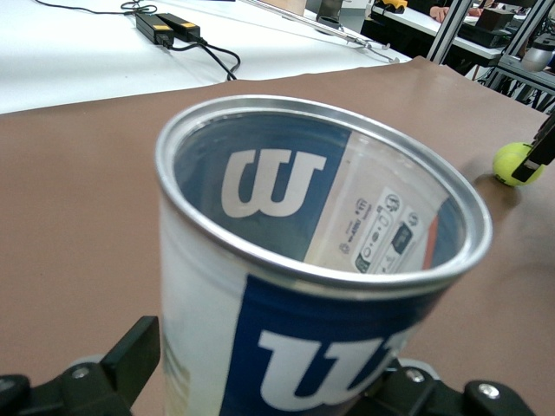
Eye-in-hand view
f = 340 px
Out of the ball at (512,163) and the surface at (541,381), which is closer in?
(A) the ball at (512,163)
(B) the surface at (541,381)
B
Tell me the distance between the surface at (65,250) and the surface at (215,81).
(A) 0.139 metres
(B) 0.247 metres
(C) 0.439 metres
C
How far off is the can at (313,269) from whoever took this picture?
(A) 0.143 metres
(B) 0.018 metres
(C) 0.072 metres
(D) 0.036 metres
C
